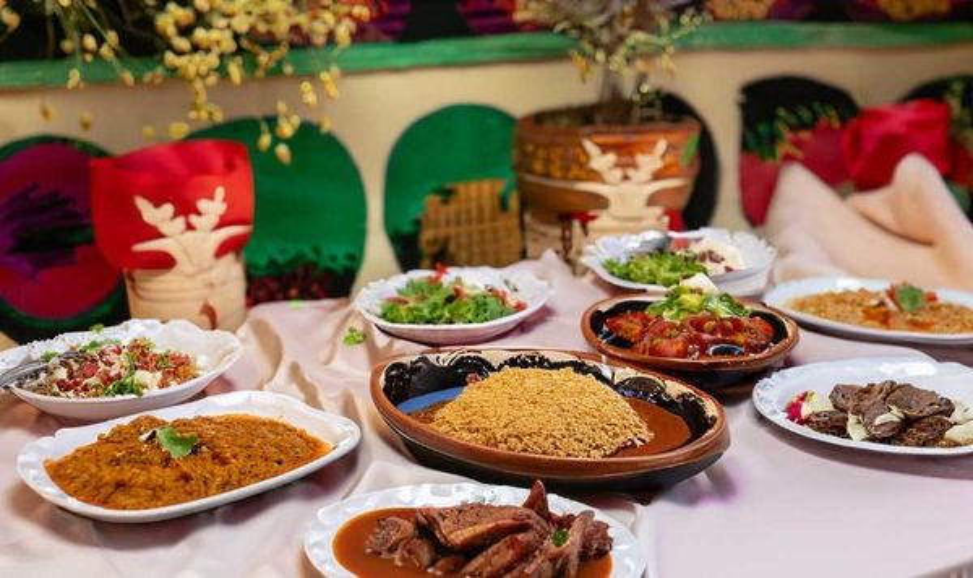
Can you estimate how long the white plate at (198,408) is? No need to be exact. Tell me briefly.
Looks like 0.3 m.
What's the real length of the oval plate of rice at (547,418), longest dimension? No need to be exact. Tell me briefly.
Looks like 0.3 m.
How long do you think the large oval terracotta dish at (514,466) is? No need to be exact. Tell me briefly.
Looks like 0.3 m.
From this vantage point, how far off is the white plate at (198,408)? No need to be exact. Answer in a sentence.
The camera is 1.5 m from the white plate at (198,408).
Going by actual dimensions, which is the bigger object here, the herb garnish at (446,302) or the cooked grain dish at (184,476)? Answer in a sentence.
The cooked grain dish is the larger one.
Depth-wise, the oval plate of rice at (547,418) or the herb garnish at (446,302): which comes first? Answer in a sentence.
The oval plate of rice is nearer.
